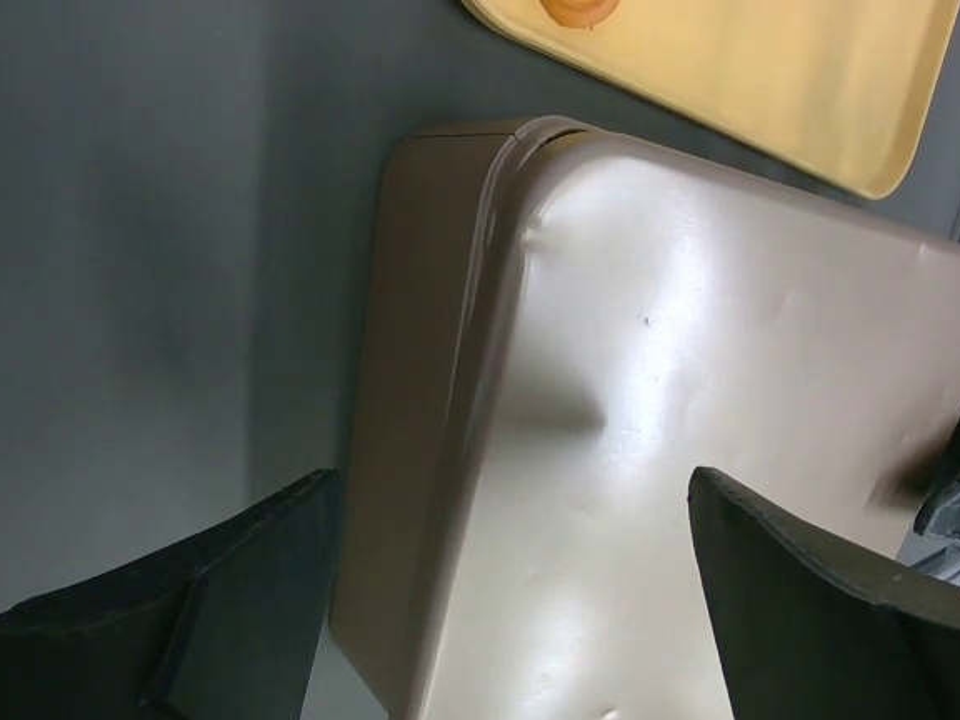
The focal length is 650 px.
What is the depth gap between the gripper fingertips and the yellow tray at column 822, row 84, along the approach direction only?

22.5cm in the pointing direction.

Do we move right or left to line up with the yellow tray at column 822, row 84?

Right, as far as I can tell.

